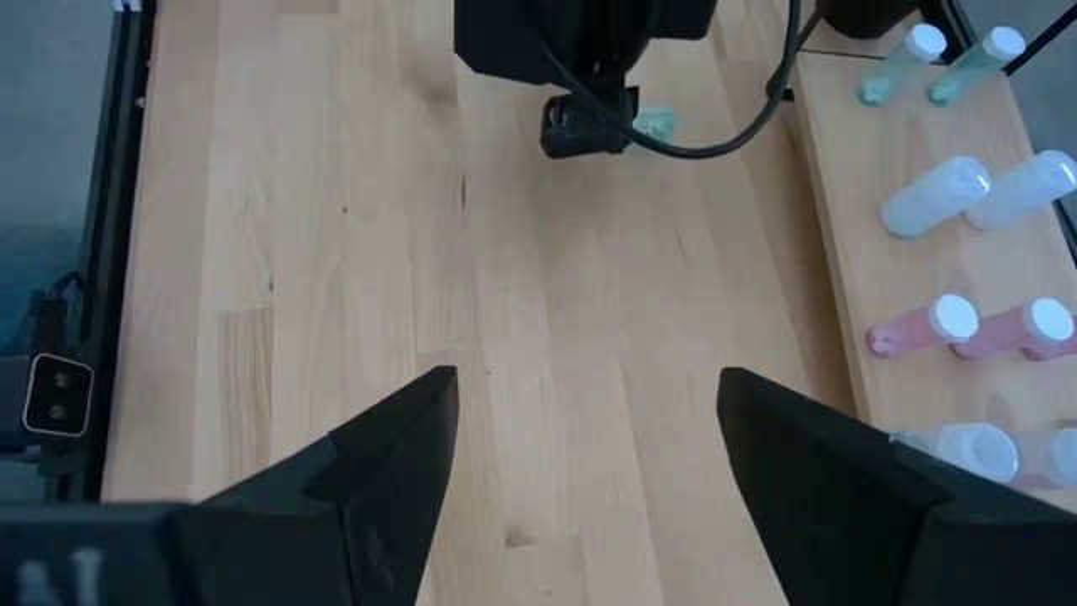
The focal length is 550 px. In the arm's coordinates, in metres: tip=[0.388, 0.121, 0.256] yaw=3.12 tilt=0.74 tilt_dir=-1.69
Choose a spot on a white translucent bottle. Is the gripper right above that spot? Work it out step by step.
White translucent bottle: pixel (921, 47)
Spot straight below the gripper: (520, 478)
Offset right in the picture ≈ 0.273 m
Offset up in the picture ≈ 0.287 m
Picture right, in the arm's axes = (cos(yaw), sin(yaw)) = (cos(3.12), sin(3.12)) = (-1.000, 0.022)
Picture up, in the arm's axes = (-sin(yaw), cos(yaw)) = (-0.022, -1.000)
Move = offset right · picture right + offset up · picture up = 0.273 · (-1.000, 0.022) + 0.287 · (-0.022, -1.000) = (-0.279, -0.281) m
New position = tip + move = (0.388, 0.121) + (-0.279, -0.281) = (0.109, -0.160) m
Length of the move = √((-0.279)² + (-0.281)²) = 0.396 m
Lined up (within 0.02 m)? 0.396 ≥ 0.02, so no
